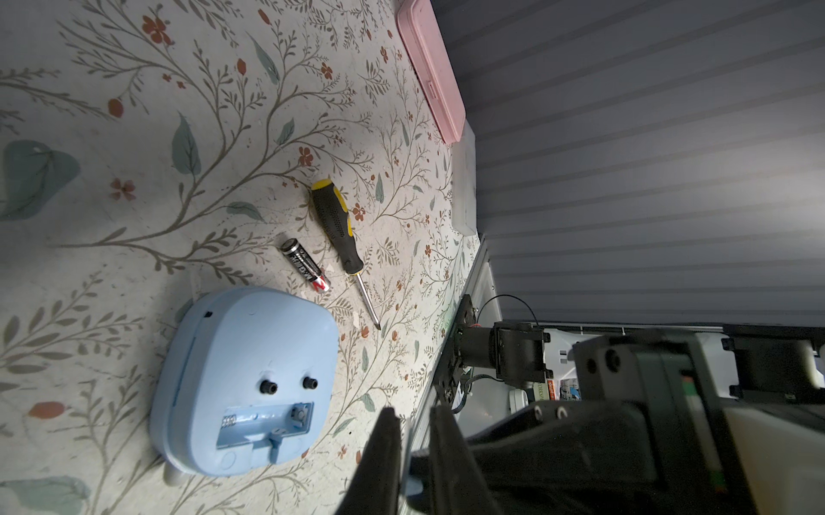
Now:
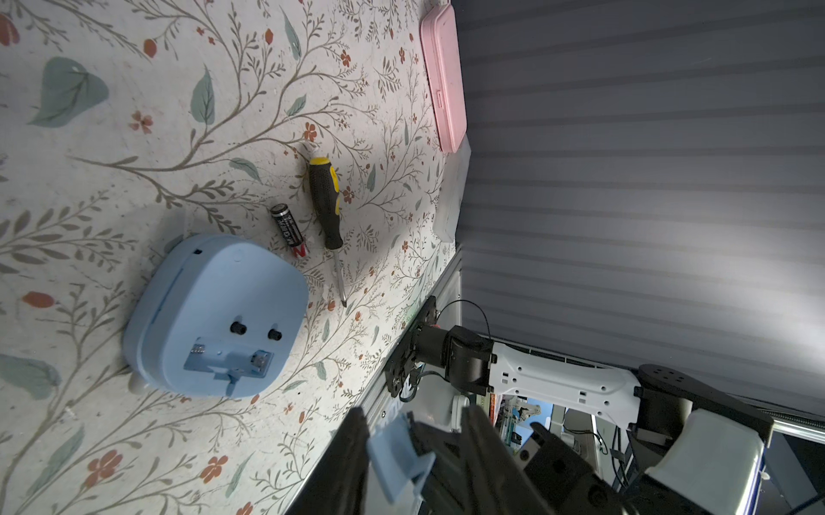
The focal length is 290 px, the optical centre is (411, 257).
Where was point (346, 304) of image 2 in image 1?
[380, 326]
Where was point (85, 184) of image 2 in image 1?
[74, 271]
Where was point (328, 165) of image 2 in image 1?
[330, 186]
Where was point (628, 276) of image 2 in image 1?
[677, 224]
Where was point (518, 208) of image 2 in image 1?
[537, 181]
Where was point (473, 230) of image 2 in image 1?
[494, 216]
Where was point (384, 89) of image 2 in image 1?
[373, 93]
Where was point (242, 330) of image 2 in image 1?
[273, 388]
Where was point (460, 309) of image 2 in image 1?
[499, 306]
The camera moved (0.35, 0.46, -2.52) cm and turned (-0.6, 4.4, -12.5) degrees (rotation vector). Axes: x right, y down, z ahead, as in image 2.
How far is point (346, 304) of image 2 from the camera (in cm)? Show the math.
Same point in image 1: (380, 326)
Lens distortion: small
Without the rotation = (380, 326) rotated by (0.6, -4.4, 12.5) degrees = (343, 313)
Disparity in y = 313 - 304 = 9 px, too small to triangulate
Depth by eye ≈ 33.1 cm
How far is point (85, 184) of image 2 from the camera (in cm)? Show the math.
Same point in image 1: (74, 271)
Lens distortion: small
Without the rotation = (74, 271) rotated by (0.6, -4.4, 12.5) degrees = (22, 186)
Disparity in x = 22 - 85 = -63 px
Pixels from centre = 22 - 411 = -389 px
Depth = (focal length * move right - pixels from centre * move ahead) / disparity = (290 * 0.35 - (-389) * (-2.52)) / (-63) = (101.5 - 980.28) / (-63) = -878.78 / (-63) = 13.9 cm
